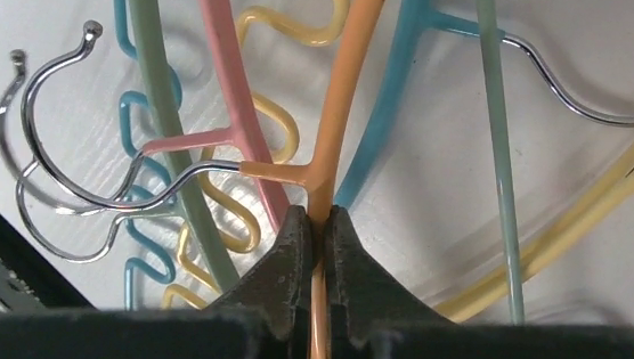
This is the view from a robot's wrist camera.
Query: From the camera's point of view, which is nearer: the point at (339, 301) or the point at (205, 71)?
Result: point at (339, 301)
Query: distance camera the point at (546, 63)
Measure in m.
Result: 0.136
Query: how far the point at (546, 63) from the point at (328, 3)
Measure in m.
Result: 0.067
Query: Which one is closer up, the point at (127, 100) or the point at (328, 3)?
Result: point at (328, 3)
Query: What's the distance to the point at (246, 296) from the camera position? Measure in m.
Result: 0.083
